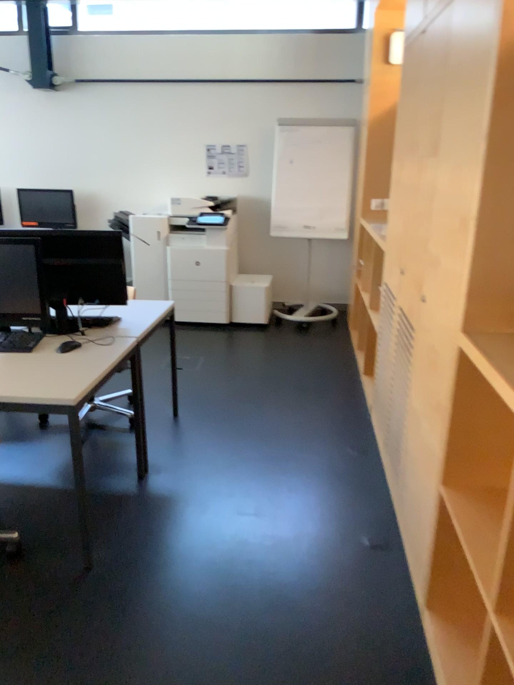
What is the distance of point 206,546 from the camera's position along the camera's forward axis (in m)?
2.34

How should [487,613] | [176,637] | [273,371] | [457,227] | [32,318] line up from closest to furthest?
1. [487,613]
2. [457,227]
3. [176,637]
4. [32,318]
5. [273,371]

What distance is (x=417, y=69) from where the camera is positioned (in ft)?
8.13

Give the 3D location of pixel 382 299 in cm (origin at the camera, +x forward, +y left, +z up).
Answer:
(334, -75, 21)

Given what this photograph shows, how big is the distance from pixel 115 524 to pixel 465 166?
1.97 m

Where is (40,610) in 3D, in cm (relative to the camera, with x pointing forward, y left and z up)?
(201, 76, -97)

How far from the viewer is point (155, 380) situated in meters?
4.14

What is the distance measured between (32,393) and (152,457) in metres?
1.11

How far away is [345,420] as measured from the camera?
352 cm

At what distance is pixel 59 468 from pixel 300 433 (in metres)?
1.34

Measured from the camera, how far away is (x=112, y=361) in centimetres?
235

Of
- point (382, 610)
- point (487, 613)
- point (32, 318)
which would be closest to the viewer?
point (487, 613)

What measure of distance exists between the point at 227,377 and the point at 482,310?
275 centimetres

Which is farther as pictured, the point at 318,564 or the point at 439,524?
the point at 318,564

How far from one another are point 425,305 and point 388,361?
941 millimetres

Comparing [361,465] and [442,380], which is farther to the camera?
[361,465]

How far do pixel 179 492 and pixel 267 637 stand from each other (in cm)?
94

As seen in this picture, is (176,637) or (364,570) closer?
(176,637)

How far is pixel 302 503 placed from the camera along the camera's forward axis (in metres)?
2.64

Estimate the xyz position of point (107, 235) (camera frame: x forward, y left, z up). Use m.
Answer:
(2.75, 0.72, 0.48)

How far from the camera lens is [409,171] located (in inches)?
105

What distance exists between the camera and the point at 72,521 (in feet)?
8.07

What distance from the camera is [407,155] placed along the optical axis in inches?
108
